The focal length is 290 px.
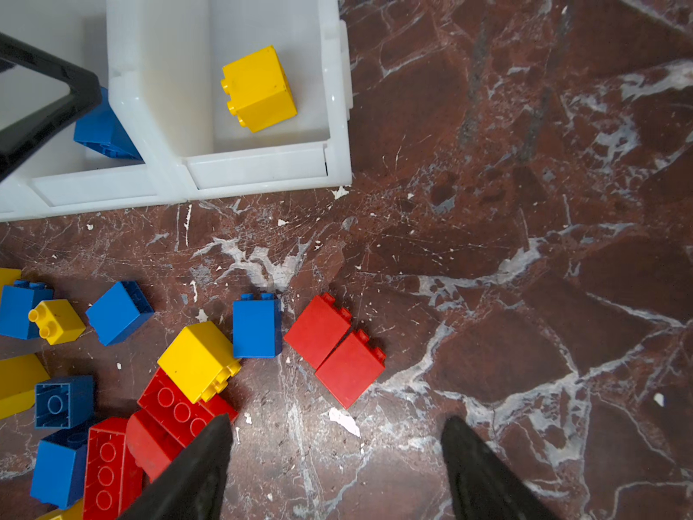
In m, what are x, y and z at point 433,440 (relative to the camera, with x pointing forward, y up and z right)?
(0.207, -0.118, 0.060)

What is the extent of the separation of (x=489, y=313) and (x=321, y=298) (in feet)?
0.384

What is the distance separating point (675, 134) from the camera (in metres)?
0.202

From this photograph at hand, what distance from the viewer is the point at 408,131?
22.0cm

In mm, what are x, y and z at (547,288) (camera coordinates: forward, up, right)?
(205, -18, 136)

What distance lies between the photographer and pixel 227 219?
23.1cm

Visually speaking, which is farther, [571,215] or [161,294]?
[161,294]

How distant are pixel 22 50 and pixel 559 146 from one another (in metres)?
0.304

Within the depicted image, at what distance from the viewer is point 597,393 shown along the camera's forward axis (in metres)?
0.199

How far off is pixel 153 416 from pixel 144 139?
177 mm

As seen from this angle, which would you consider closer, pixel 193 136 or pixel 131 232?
pixel 193 136

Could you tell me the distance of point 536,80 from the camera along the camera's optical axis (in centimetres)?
21.2

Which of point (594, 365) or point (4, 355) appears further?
point (4, 355)

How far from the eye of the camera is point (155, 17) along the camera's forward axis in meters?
0.169

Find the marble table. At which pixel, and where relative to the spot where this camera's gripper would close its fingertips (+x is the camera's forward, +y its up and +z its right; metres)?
[558, 225], offset (0.111, 0.073, 0.148)

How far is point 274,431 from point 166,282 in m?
0.140

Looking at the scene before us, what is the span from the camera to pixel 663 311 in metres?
0.197

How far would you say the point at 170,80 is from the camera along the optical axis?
0.179m
